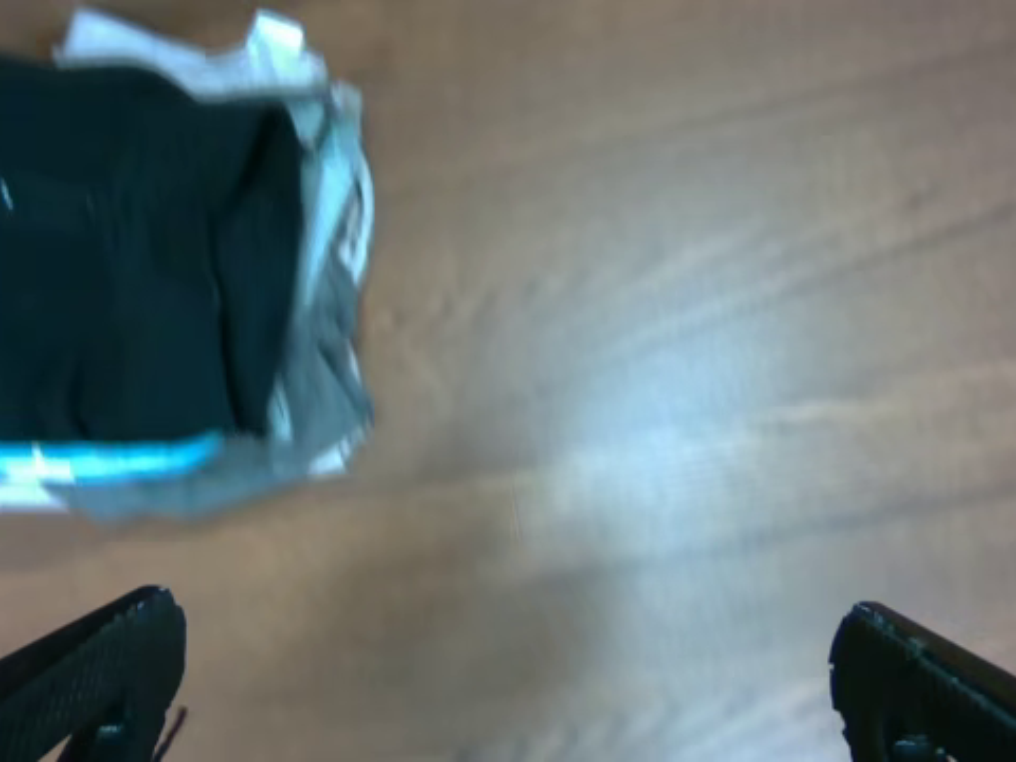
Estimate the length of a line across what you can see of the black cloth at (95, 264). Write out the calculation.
True size ~ 20.3 cm
Edge pixels: (74, 438), (120, 68)
Size in pixels = sqrt((120 - 74)**2 + (438 - 68)**2) = 373 px
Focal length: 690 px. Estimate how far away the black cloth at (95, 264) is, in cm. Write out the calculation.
Distance from the camera = focal length * true size / size in pixels = 690 * 20.3 / 373 = 37.6 cm
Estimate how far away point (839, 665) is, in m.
0.10
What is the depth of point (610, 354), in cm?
45.7
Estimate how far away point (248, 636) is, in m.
0.44
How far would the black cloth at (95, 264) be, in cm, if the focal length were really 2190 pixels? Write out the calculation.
Distance from the camera = focal length * true size / size in pixels = 2190 * 20.3 / 373 = 119.2 cm
